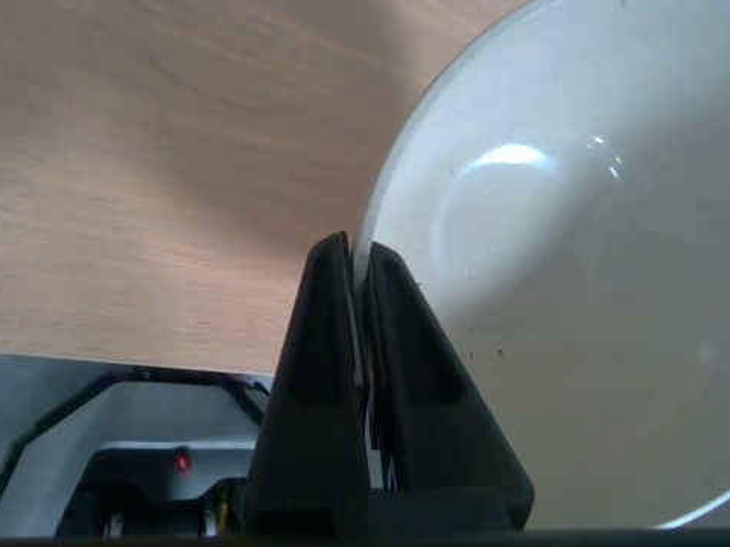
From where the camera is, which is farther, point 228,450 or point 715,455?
point 228,450

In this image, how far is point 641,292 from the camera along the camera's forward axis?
171mm

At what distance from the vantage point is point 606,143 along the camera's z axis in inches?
6.33

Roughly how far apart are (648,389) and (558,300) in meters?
0.038

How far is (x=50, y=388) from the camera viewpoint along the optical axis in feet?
2.576

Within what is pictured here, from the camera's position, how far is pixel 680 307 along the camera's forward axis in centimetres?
16.7

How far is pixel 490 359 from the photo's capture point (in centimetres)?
16.5

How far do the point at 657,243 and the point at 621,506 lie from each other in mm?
82

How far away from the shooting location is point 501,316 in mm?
168

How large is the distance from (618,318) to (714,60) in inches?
3.11

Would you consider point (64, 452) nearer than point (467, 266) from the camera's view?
No

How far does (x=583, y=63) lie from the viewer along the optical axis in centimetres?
13.9

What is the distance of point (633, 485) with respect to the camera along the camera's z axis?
0.492ft

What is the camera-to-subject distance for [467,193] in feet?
0.510

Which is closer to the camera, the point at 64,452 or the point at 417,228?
the point at 417,228

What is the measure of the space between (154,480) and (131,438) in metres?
0.082

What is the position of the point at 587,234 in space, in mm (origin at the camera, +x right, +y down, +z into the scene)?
(73, -13, 171)

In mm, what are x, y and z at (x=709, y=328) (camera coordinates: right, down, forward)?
(106, 17, 162)

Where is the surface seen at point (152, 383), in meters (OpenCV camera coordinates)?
(-0.332, 0.172, 0.741)

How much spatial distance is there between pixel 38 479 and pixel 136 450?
133mm

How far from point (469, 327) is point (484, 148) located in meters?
0.056
